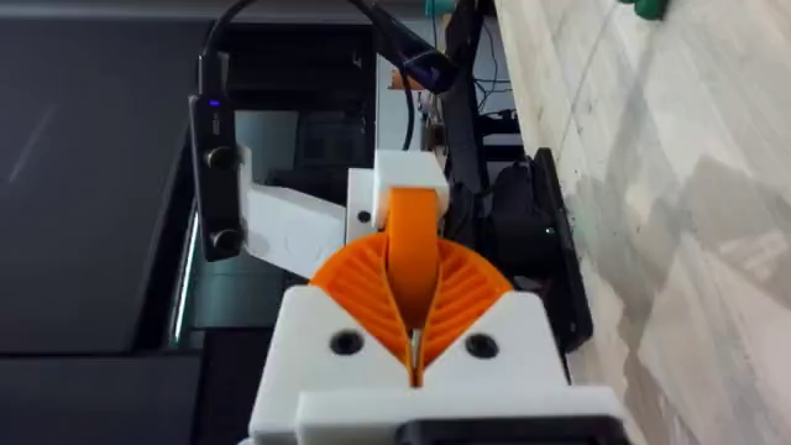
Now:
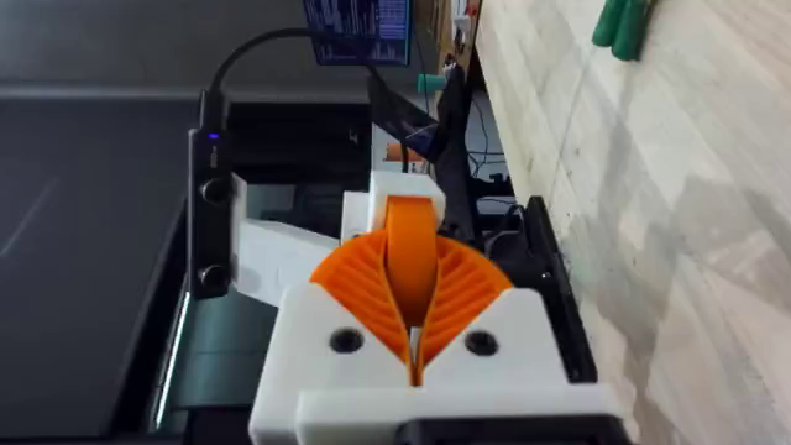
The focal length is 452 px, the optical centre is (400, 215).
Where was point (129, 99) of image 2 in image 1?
[121, 18]
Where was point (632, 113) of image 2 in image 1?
[650, 76]
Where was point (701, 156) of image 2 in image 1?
[717, 135]
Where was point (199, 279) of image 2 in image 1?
[211, 242]
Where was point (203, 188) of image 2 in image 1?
[208, 155]
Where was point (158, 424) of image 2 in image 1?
[177, 339]
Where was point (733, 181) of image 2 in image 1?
[746, 166]
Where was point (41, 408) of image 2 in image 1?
[67, 326]
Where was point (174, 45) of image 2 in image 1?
out of view
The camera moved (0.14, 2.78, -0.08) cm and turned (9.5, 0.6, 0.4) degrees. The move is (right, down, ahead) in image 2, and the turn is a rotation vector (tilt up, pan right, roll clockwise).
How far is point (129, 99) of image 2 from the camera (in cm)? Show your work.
Match in image 1: (121, 18)
Lens distortion: small
Corrected for the turn = (121, 18) rotated by (-9.5, -0.6, -0.4) degrees = (129, 103)
Shift in y = 103 - 99 = 4 px, too small to triangulate
Estimated depth ~ 344.4 cm
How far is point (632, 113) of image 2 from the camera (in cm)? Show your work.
Match in image 1: (650, 76)
Lens distortion: small
Corrected for the turn = (650, 76) rotated by (-9.5, -0.6, -0.4) degrees = (634, 154)
Shift in y = 154 - 113 = 41 px
Pixels from centre = 154 - 215 = -61 px
Depth = (focal length * move down - pixels from centre * move ahead) / shift = (452 * 2.78 - (-61) * (-0.08)) / 41 = (1256.56 - 4.88) / 41 = 1251.68 / 41 = 30.5 cm
